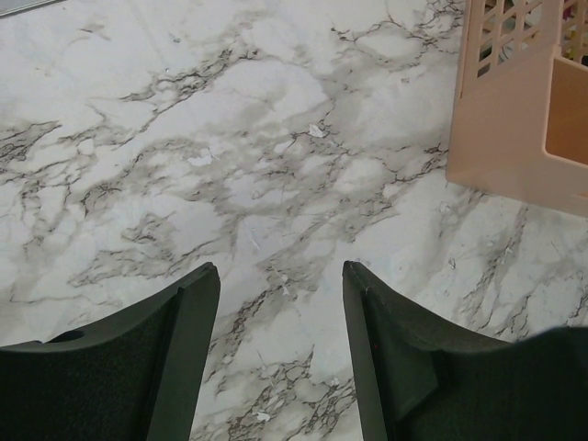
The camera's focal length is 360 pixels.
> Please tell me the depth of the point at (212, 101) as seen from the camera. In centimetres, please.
It's 25.0 centimetres away.
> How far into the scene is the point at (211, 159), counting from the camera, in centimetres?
Close to 24.8 centimetres.
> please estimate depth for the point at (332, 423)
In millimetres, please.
Looks like 257 millimetres.
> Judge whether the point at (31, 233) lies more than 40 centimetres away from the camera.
no
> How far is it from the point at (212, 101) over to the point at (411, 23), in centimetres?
My estimate is 17.9 centimetres.
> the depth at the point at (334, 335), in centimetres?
Around 26.1 centimetres.
